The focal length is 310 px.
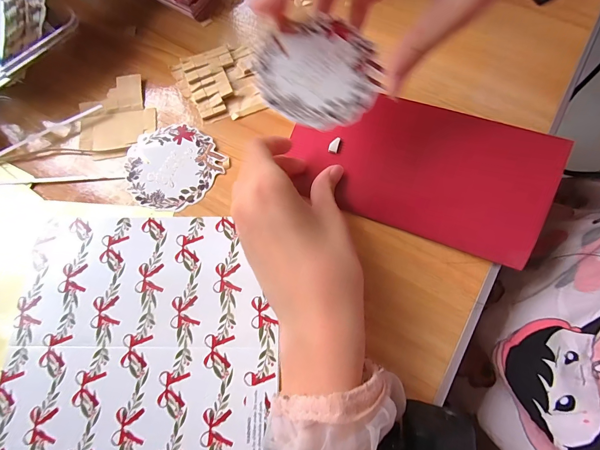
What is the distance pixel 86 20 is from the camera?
27.8cm

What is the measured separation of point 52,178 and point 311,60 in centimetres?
20.9

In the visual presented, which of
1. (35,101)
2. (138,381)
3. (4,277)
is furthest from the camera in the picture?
(35,101)

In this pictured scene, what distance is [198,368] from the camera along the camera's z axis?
0.188 metres

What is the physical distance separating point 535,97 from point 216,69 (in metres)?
0.252

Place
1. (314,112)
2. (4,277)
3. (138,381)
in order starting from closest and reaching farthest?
(314,112)
(138,381)
(4,277)

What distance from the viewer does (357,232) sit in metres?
0.211

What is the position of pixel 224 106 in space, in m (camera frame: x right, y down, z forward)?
(-0.059, -0.093, 0.241)

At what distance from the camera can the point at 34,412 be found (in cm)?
18.3

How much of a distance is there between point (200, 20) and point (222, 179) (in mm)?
161

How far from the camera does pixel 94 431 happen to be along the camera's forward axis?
0.180m

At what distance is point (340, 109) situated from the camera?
6.45 inches

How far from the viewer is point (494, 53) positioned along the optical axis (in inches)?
9.65

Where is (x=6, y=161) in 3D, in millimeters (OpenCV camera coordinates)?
(-226, -49, 236)

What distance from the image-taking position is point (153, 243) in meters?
0.212

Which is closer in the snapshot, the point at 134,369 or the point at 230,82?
the point at 134,369

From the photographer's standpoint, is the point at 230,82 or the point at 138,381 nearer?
the point at 138,381

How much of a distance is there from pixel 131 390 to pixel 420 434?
163mm

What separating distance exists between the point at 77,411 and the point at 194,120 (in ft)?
0.686

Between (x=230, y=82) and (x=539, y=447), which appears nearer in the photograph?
(x=539, y=447)

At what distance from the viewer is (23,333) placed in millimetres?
197

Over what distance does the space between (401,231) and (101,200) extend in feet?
0.708

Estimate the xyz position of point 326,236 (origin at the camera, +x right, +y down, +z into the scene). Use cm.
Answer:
(1.4, 0.6, 15.6)
